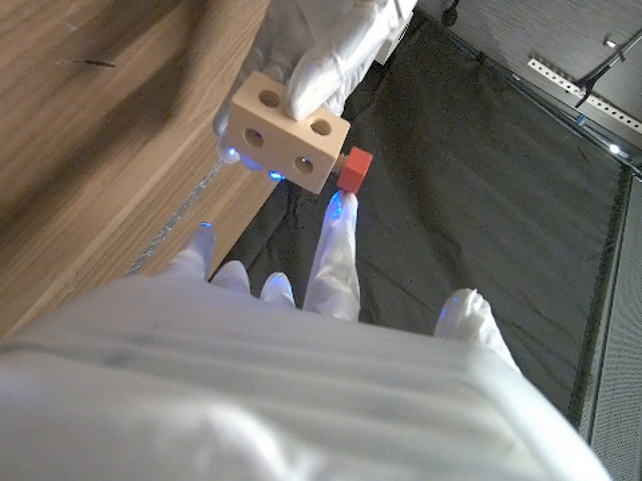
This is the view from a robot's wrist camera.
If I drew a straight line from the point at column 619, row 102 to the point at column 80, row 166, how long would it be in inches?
~100.9 inches
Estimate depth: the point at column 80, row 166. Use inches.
~8.0 inches
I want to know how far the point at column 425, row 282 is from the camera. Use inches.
~27.4 inches
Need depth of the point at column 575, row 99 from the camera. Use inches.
~74.9 inches
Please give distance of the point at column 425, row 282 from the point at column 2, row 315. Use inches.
~27.0 inches
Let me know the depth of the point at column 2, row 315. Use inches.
~8.0 inches
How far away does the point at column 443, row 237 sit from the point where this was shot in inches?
~29.4 inches
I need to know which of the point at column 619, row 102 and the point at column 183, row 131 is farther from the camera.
the point at column 619, row 102
